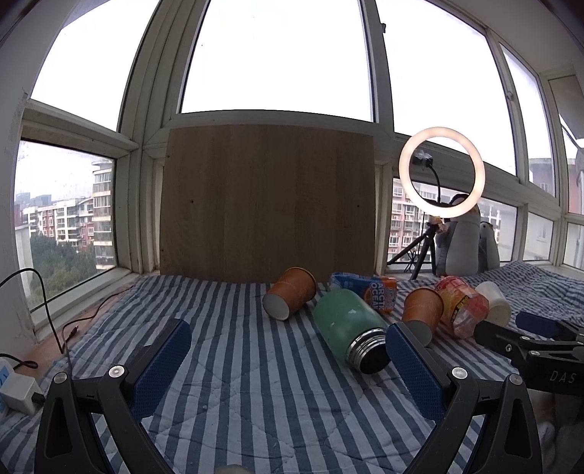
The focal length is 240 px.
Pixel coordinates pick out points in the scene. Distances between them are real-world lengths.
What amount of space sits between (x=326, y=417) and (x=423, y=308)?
20.9 centimetres

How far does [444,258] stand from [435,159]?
32.1cm

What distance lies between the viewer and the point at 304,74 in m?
0.602

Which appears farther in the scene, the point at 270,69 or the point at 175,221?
the point at 270,69

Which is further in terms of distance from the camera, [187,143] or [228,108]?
[228,108]

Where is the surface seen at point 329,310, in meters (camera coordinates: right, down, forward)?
(0.050, 0.095, 0.295)

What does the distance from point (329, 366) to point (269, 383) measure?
0.081 metres

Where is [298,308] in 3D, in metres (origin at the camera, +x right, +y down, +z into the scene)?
(0.012, 0.125, 0.398)

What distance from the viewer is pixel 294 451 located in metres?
0.132

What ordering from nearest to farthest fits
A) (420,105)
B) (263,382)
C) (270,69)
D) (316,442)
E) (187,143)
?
1. (316,442)
2. (263,382)
3. (187,143)
4. (270,69)
5. (420,105)

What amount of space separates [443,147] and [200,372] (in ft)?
2.979

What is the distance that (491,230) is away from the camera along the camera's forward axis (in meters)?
0.674

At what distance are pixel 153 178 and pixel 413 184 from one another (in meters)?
0.766

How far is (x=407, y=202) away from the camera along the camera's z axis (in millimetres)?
704

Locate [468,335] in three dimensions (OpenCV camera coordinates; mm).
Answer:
(294, 157, 284)

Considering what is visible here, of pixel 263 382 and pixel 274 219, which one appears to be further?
pixel 274 219

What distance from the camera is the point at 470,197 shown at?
507 mm

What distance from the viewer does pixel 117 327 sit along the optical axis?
0.276 metres

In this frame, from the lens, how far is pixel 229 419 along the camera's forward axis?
0.163m

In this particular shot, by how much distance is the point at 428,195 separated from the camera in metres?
0.606

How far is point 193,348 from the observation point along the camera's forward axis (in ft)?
0.881

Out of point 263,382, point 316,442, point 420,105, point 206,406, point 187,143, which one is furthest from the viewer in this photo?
point 420,105

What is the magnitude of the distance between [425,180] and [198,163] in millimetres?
648
